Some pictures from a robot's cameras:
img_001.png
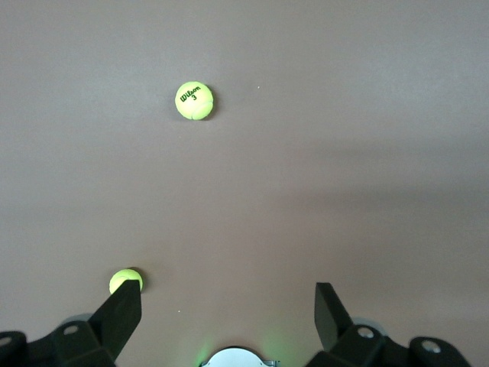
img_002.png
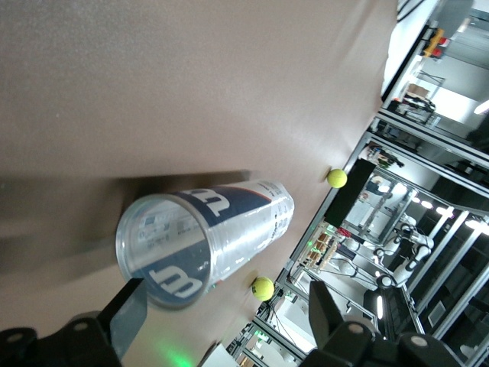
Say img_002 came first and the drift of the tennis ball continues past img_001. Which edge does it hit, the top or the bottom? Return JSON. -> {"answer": "the top"}
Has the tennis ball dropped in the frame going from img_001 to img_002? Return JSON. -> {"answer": "yes"}
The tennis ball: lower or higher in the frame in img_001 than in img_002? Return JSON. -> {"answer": "higher"}
